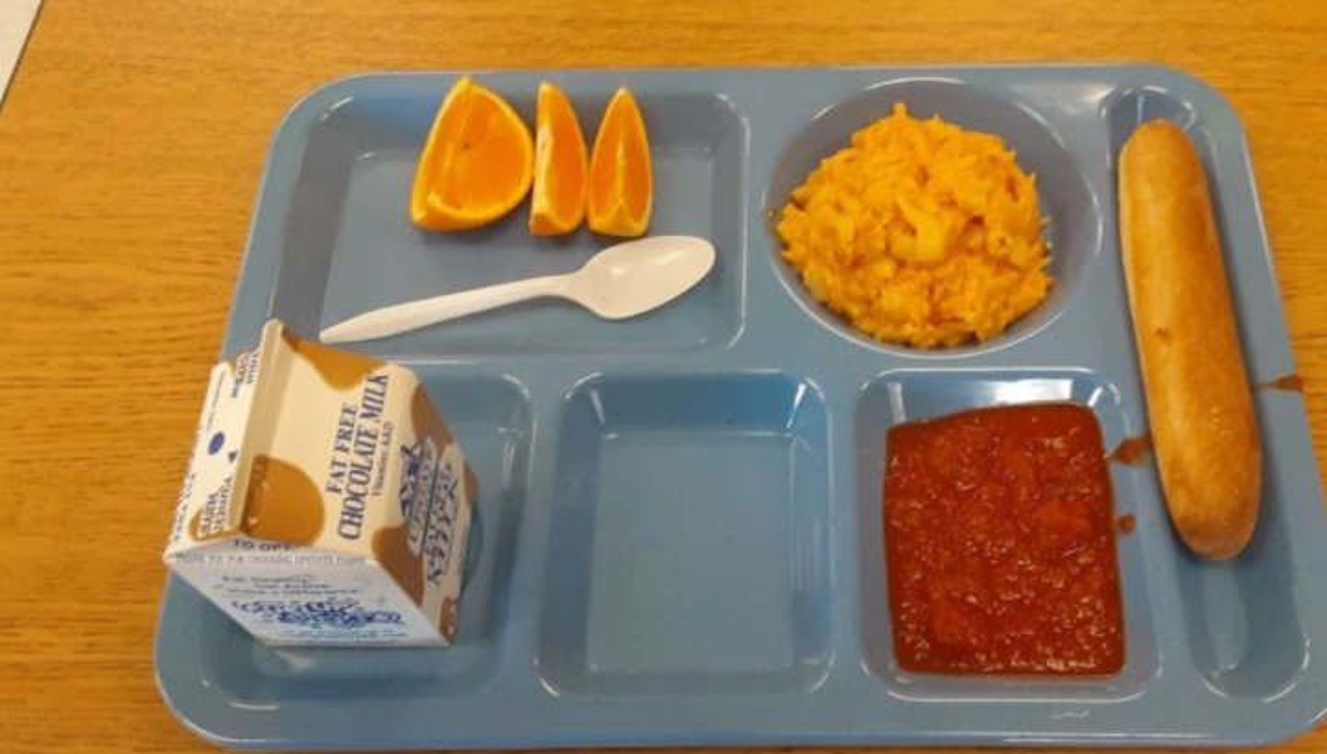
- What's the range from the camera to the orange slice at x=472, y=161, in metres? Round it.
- 0.63 m.
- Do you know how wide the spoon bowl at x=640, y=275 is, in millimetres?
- 25 mm.
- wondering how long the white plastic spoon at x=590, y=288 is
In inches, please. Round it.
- 6 in.
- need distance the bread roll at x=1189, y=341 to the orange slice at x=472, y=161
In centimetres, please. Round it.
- 27 cm.
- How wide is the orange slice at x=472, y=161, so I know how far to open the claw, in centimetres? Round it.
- 4 cm.
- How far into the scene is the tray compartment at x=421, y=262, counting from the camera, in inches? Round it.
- 25 in.
